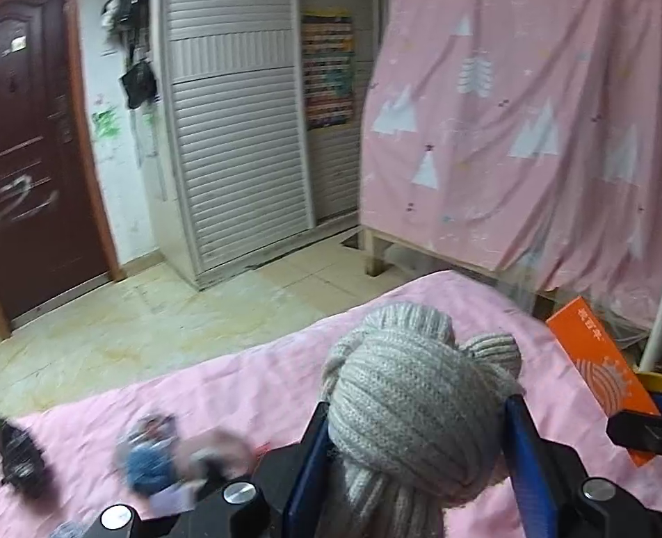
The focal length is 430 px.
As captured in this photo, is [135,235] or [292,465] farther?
[135,235]

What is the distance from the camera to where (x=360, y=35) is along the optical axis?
7.544ft

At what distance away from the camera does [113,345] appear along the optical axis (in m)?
1.79

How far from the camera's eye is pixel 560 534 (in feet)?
0.19

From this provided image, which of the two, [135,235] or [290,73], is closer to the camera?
[290,73]

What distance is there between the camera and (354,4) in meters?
2.19

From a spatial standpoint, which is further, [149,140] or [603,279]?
[149,140]

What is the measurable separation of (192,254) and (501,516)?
2.04 metres

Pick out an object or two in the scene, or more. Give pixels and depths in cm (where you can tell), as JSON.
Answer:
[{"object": "orange box", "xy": [601, 368], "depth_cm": 17.3}, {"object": "black bag", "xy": [20, 458]}, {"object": "pink table", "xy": [152, 402], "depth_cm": 33.8}, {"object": "knotted grey knit hat", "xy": [409, 402], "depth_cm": 9.6}]

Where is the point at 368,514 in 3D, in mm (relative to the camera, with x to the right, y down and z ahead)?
(6, 56, 86)

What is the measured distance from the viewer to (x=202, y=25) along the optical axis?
5.542 ft

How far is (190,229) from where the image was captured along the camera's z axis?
2.02 metres

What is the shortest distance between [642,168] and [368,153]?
44.24 inches

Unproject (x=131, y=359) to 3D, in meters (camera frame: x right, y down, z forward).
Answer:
(-0.886, 0.365, 1.689)

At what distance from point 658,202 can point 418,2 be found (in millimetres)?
1240

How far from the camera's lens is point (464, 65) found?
56.46 inches

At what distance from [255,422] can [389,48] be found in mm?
1765

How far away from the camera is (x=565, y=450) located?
83 millimetres
